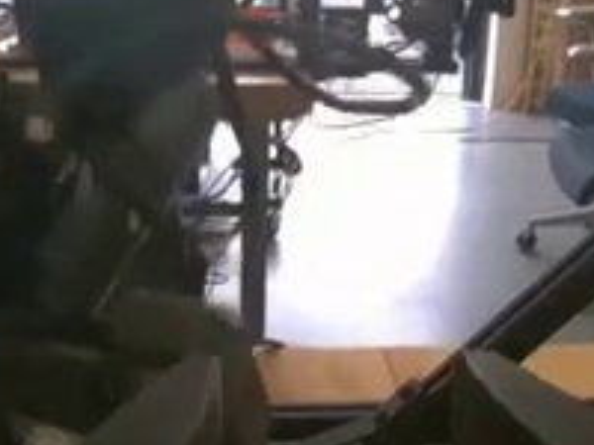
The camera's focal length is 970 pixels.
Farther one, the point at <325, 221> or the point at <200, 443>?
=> point at <325, 221>
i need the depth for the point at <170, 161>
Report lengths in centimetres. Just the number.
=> 31.0
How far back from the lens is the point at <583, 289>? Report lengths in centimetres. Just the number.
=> 49.8
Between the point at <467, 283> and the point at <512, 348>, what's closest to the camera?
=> point at <512, 348>
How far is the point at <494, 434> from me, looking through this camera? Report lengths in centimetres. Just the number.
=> 9.2
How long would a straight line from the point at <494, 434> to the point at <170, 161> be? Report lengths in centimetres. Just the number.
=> 23.0
